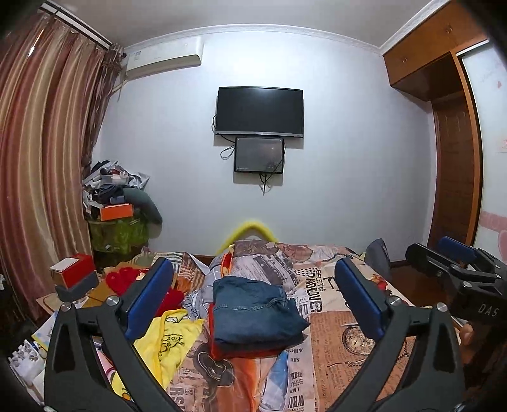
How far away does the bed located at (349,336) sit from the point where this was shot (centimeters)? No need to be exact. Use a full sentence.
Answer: The camera sees the bed located at (349,336) at a depth of 39 cm.
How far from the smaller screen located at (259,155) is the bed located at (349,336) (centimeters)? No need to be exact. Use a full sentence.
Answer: The estimated distance from the smaller screen located at (259,155) to the bed located at (349,336) is 140 cm.
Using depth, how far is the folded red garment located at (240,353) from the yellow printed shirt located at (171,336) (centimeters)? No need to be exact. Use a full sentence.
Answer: The vector from the folded red garment located at (240,353) to the yellow printed shirt located at (171,336) has a length of 19 cm.
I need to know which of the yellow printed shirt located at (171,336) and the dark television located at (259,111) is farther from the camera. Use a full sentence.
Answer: Between the yellow printed shirt located at (171,336) and the dark television located at (259,111), the one lying at greater depth is the dark television.
